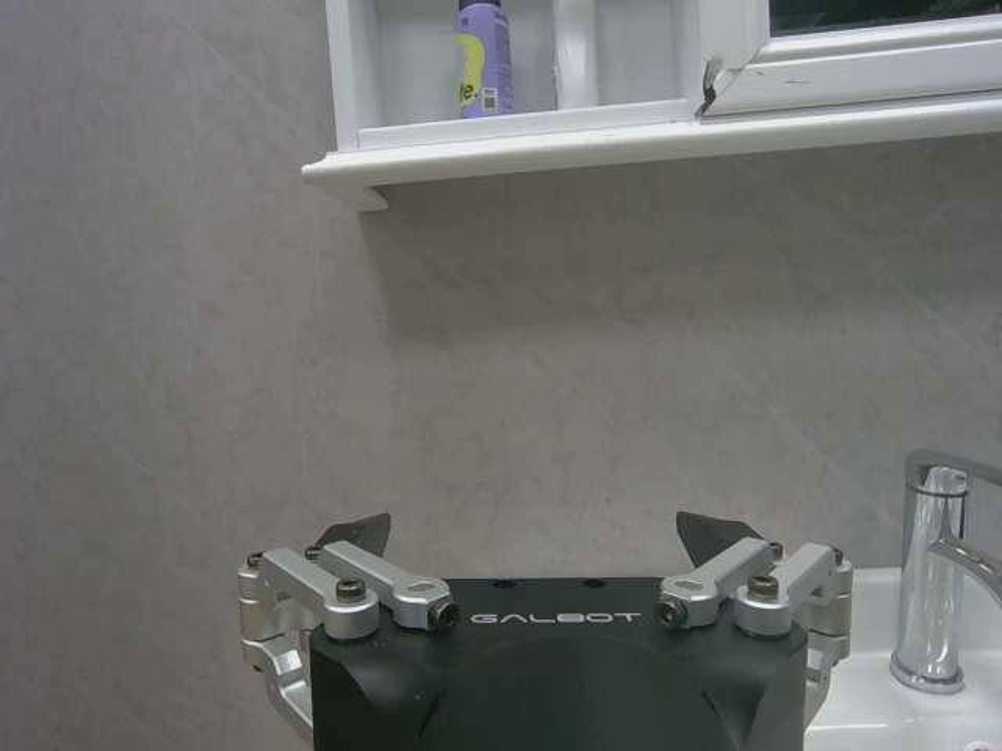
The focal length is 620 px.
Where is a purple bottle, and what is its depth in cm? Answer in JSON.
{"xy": [486, 43], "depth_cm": 48.2}
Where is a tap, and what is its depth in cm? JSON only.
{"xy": [941, 556], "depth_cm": 47.2}
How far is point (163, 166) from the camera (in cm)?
59.6
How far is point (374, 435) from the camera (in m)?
0.601
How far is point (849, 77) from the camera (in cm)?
42.9
